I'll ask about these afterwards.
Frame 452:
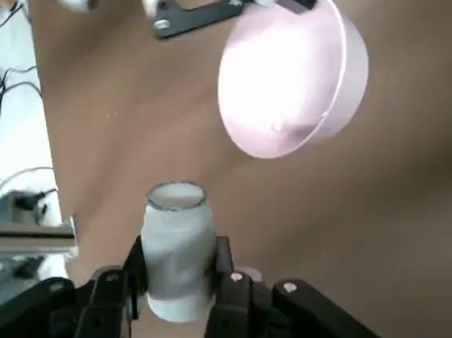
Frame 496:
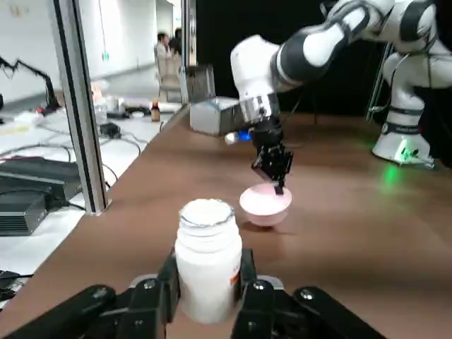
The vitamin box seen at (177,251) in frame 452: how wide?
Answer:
30mm
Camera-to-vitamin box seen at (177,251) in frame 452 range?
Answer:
124mm
